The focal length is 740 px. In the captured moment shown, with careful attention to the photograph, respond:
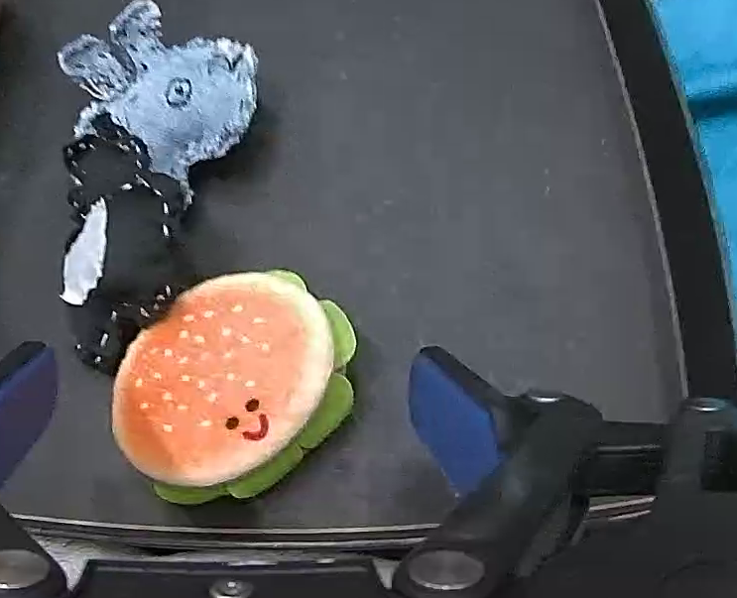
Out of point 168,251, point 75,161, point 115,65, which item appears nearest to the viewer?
point 168,251

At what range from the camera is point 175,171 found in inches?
7.76

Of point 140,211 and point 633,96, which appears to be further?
point 633,96

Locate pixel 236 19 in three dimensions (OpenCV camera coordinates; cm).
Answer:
(-4.3, -9.3, 23.3)

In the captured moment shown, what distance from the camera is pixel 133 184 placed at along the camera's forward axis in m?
0.183

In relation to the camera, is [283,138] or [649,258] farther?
[283,138]

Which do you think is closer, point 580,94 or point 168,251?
point 168,251

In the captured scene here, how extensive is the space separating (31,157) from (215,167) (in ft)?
0.219

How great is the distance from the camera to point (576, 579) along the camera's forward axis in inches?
2.40

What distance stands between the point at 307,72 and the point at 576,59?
0.085 meters

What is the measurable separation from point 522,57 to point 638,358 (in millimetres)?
97

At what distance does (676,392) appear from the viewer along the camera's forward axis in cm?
18.1

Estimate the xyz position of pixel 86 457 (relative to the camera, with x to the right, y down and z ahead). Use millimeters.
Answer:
(-74, 45, 187)

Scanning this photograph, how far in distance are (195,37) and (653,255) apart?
0.528 ft

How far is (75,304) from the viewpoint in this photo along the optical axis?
0.634 feet

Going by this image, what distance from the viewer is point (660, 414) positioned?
0.588ft

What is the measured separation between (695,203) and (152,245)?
0.441 feet

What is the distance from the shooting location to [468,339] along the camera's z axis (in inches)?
7.50

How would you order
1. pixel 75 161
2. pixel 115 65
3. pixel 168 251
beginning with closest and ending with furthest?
pixel 168 251
pixel 75 161
pixel 115 65

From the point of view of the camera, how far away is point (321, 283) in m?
0.198

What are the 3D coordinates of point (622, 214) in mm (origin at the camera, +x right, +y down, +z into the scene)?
(71, -21, 198)

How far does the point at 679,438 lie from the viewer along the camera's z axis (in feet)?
0.287

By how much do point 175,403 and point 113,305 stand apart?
33mm
